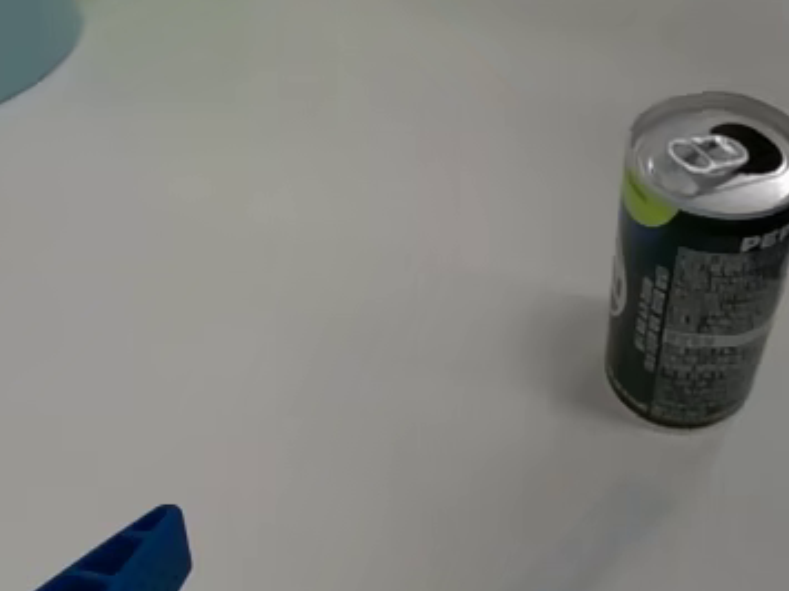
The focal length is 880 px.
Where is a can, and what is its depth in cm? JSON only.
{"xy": [705, 287], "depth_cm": 24.2}
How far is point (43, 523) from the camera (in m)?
0.283
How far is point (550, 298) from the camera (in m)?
0.338
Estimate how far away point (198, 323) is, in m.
0.338
